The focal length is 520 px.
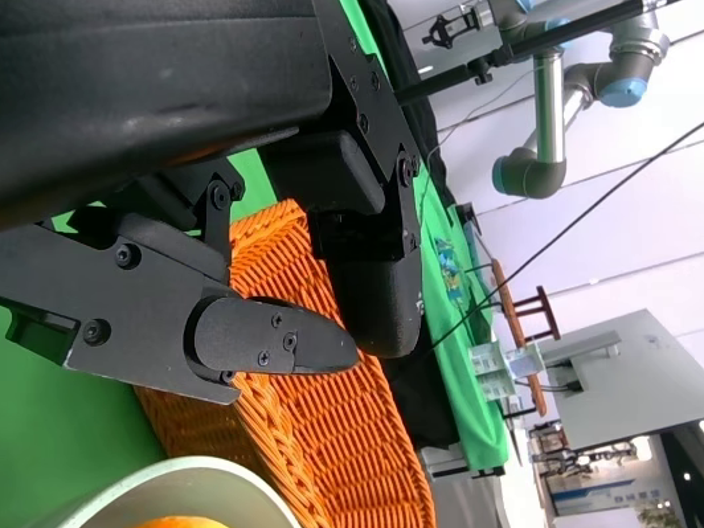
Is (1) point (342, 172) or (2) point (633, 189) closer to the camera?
(1) point (342, 172)

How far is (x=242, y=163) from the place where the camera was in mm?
498

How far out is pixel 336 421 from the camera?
0.407 meters

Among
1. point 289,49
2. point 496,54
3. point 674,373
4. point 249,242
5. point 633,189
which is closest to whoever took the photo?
point 289,49

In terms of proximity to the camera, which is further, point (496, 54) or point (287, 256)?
point (496, 54)

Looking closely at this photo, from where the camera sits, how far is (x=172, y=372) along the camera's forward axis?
9.6 centimetres

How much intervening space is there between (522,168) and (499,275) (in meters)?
0.370

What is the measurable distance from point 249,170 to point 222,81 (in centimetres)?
45.5

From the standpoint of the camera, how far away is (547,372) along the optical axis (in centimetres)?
142.1

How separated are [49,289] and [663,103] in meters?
1.972

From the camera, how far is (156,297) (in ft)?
0.303

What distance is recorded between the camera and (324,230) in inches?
5.47

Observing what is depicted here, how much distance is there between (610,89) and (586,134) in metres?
0.339

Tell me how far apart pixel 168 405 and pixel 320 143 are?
198mm

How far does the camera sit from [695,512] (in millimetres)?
4482

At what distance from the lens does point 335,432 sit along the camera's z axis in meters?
0.408

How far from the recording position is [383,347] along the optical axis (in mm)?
149

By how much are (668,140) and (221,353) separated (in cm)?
197.7

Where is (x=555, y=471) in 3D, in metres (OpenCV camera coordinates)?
(1.646, 1.685, 4.219)

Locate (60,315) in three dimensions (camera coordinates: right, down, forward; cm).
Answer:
(-4.4, 0.8, 7.7)

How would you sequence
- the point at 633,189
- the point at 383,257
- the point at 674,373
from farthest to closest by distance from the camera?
the point at 633,189 > the point at 674,373 > the point at 383,257

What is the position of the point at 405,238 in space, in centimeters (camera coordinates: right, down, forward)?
(1.3, -0.6, 13.1)

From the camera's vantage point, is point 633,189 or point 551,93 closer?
point 551,93
